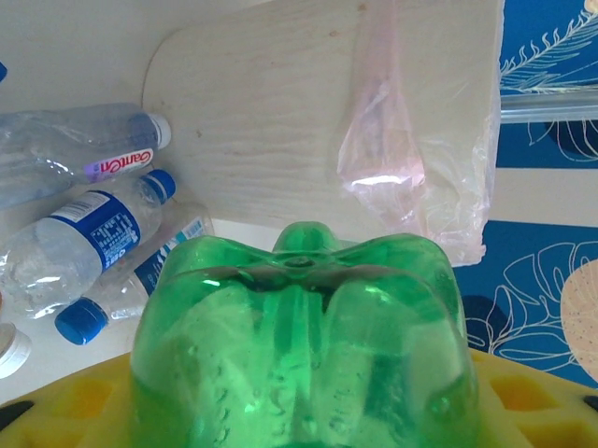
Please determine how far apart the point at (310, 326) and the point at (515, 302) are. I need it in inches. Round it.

29

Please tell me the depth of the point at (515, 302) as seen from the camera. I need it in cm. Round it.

67

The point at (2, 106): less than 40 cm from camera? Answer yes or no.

yes

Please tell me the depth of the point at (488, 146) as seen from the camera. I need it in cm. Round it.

21

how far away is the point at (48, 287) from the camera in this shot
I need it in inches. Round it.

9

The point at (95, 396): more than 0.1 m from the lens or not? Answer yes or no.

no

